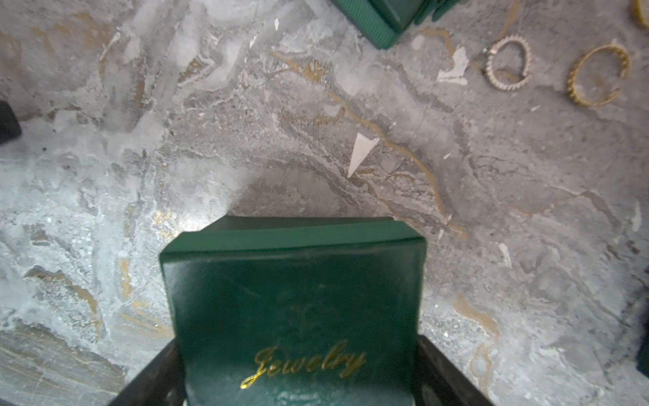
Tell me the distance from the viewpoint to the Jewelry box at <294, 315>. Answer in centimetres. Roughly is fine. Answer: 8 centimetres
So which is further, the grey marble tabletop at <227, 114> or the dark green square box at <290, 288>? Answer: The grey marble tabletop
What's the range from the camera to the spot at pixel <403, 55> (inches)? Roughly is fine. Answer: 4 inches
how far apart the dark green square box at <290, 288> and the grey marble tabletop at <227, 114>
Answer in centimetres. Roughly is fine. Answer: 8 centimetres
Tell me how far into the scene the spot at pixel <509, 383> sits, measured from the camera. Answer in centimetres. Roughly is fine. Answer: 15 centimetres
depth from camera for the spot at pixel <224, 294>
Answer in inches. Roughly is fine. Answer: 3 inches
